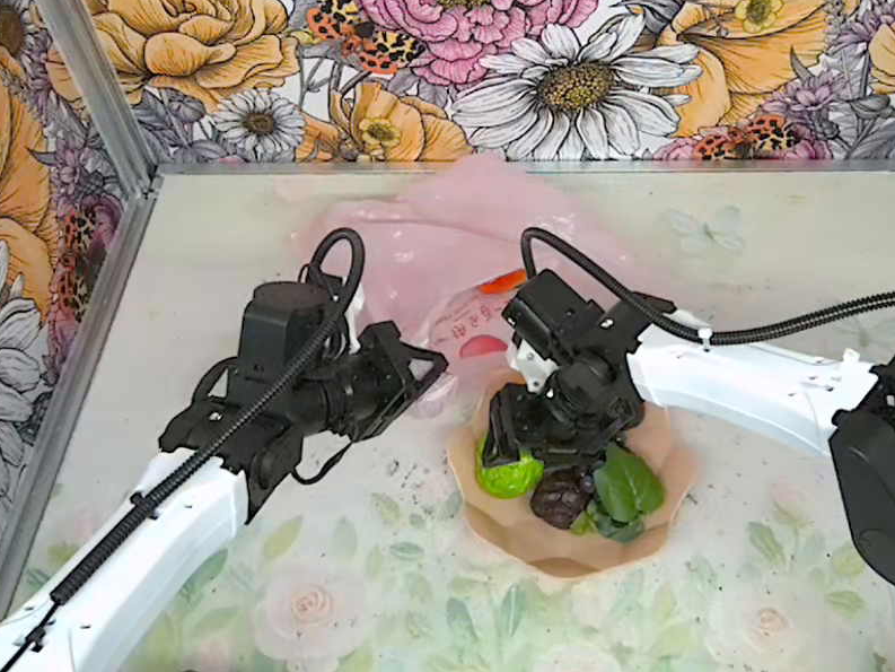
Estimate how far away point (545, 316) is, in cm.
74.4
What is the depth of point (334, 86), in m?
1.19
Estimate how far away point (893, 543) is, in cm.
52.5
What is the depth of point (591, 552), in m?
0.87
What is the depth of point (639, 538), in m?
0.86
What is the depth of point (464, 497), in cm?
87.0
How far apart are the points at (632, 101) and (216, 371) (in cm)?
74.8
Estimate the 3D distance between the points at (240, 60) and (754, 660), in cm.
94.0
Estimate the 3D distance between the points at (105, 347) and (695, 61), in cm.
83.9
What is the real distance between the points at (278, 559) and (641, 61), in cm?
76.2
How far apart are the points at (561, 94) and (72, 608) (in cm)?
88.9
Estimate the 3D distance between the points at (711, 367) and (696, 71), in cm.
65.5
